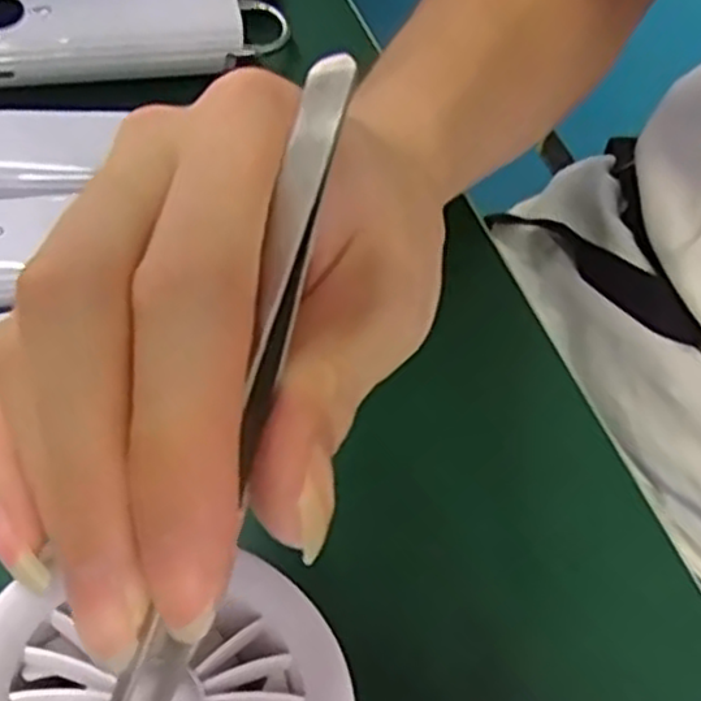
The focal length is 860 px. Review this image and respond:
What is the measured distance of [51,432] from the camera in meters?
0.12

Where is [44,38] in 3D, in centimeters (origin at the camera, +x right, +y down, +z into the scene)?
(-12.7, -12.9, 34.7)

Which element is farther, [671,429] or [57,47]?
[671,429]

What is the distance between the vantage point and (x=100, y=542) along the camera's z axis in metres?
0.12

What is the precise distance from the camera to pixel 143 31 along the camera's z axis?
36.6cm

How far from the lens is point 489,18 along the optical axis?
11.86 inches

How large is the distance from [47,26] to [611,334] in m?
0.29

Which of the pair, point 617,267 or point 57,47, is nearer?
point 57,47

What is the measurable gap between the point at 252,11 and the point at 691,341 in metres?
0.24

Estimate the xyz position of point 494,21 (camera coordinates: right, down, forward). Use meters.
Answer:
(0.048, -0.112, 0.301)

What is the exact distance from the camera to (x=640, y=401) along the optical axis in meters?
0.40

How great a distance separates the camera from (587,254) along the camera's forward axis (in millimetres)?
436

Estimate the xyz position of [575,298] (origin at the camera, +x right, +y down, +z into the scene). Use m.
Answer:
(0.110, -0.025, 0.435)

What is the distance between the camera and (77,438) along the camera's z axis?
11.5 centimetres

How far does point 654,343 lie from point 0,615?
33.2 centimetres

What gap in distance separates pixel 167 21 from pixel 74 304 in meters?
0.29

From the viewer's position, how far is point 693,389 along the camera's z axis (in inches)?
15.20

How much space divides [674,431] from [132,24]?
0.29m

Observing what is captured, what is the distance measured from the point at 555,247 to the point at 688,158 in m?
0.08

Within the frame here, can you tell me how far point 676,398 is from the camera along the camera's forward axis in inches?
15.36
